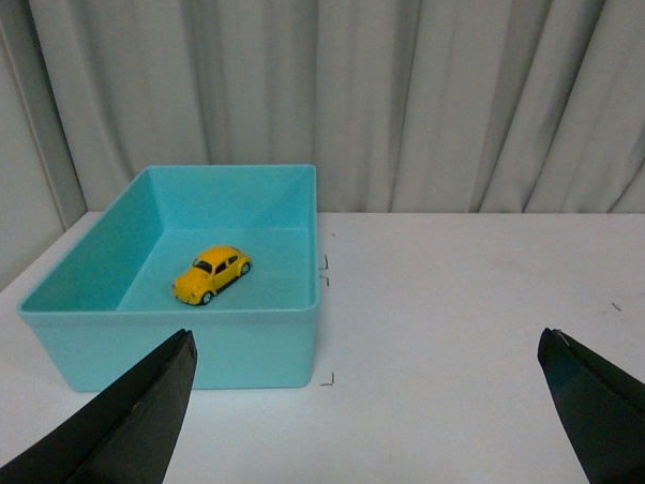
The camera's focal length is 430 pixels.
[request] I'd like the distance from the camera to the bin at [237, 349]. [meters] Answer in JSON.
[reply] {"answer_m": 0.355}
[request] What's the length of the vector from pixel [483, 300] to the bin at [237, 349], in meters? Answer in JSON.
[reply] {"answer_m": 0.320}
[request] How much distance separates the camera from pixel [234, 393], in meters? Answer in JSON.
[reply] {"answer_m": 0.398}
[request] Do you think pixel [80, 132] or pixel [59, 466] is closer to the camera? Answer in JSON.
[reply] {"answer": "pixel [59, 466]"}
[request] what is distance of pixel [483, 300] to the camera
[meters] Answer in JSON.
[reply] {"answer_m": 0.526}
[request] Can you tell how far pixel [150, 250] is from the camera, in meters? Answer in JSON.
[reply] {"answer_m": 0.574}
